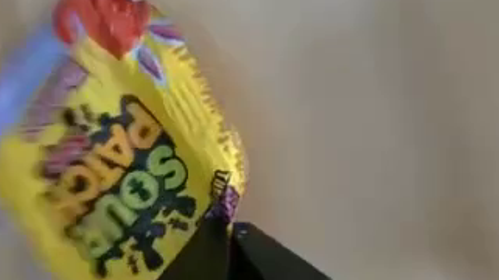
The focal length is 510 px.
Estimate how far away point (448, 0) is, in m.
0.106
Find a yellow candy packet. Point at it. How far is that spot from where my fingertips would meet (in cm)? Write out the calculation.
Where the fingertips would meet: pixel (234, 241), depth ≈ 10.9 cm
Yellow candy packet: pixel (94, 143), depth ≈ 12.4 cm
Ahead = object depth − fingertip depth = 12.4 − 10.9 = 1.5 cm
Right of the fingertips ≈ -3.3 cm
Down from the fingertips ≈ -2.1 cm
Total distance = √(ahead² + right² + down²) = √(1.5² + (-3.3)² + (-2.1)²) = 4.2 cm
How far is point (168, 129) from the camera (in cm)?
11.8
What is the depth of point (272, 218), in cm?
12.3
